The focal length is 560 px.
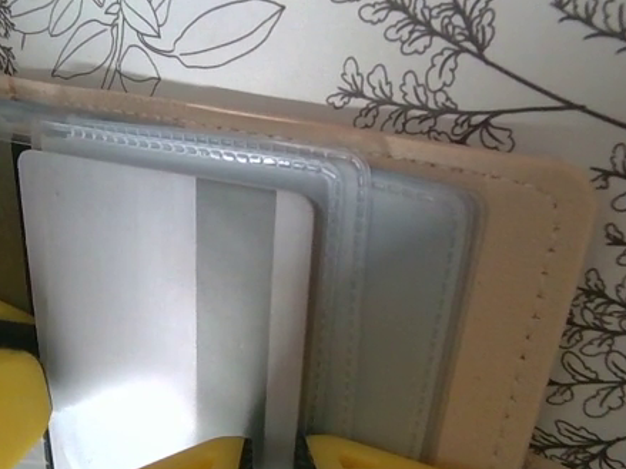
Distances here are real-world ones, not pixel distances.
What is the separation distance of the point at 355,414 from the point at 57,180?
6.3 centimetres

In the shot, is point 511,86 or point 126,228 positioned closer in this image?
point 511,86

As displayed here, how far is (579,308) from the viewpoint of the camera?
0.07 meters

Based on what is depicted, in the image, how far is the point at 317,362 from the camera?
0.09m

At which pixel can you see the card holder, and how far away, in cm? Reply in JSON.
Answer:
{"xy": [522, 320], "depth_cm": 7.4}

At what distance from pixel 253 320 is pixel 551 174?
0.151 feet

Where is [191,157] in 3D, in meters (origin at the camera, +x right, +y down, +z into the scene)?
(-0.018, -0.012, 0.083)

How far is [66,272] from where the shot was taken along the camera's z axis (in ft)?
0.32

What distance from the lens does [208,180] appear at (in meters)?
0.08

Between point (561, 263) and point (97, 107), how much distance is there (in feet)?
0.26

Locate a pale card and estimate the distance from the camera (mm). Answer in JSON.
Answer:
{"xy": [153, 307], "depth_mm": 93}

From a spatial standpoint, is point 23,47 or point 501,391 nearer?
point 501,391

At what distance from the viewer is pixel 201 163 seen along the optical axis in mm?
82

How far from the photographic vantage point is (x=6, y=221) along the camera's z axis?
0.11 m

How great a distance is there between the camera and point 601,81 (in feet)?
0.21

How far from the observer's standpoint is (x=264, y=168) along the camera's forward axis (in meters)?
0.08

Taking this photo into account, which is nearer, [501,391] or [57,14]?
[501,391]

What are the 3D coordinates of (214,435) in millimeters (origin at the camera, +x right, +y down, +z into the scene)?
(-17, 35, 96)

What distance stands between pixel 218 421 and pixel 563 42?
76 mm
